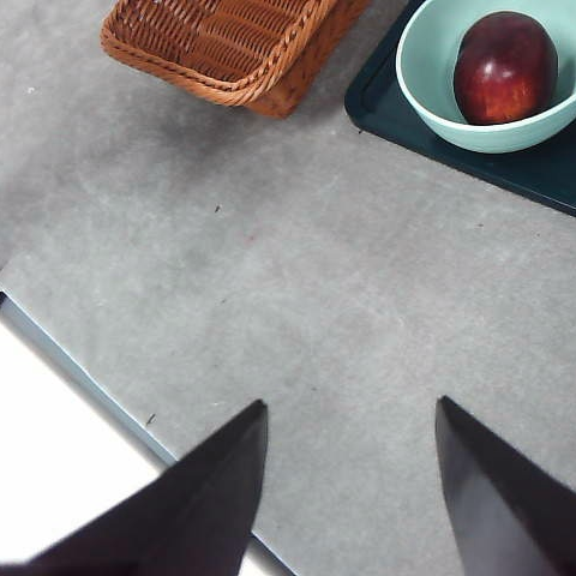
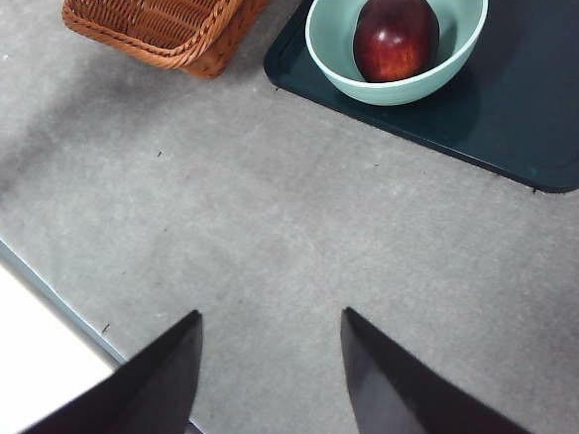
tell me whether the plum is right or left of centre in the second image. right
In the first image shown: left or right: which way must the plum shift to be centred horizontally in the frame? left
